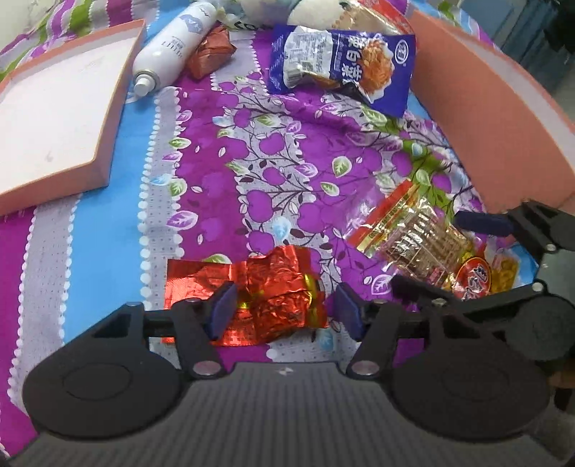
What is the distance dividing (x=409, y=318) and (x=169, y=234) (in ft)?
0.502

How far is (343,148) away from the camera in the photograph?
9.40 inches

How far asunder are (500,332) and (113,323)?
16.6 cm

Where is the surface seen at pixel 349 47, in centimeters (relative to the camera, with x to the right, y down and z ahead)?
(7.4, -21.2, 26.2)

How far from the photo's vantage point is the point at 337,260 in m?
0.187

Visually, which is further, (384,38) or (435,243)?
(384,38)

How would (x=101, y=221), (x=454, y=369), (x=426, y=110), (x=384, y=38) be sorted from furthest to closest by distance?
(x=426, y=110) → (x=384, y=38) → (x=101, y=221) → (x=454, y=369)

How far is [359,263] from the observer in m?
0.188

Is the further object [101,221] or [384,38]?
[384,38]

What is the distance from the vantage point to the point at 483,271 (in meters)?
0.192

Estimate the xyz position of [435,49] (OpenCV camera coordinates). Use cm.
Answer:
(19.7, -23.5, 26.0)

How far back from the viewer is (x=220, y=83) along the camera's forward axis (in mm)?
268

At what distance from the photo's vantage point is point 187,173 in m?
0.201

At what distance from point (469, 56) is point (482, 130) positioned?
0.092 metres

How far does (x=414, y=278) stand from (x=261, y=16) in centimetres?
40.2

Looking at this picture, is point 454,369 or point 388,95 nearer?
point 454,369

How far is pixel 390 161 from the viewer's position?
0.239m

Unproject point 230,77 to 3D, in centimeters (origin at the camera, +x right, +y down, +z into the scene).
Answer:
(-6.7, -17.4, 27.6)

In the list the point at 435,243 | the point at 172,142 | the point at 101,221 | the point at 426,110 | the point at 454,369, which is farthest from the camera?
the point at 426,110

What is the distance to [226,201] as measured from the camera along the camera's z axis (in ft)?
0.627

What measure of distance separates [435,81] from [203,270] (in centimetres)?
35.2

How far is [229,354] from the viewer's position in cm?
14.2

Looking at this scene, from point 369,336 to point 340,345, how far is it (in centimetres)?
9.0
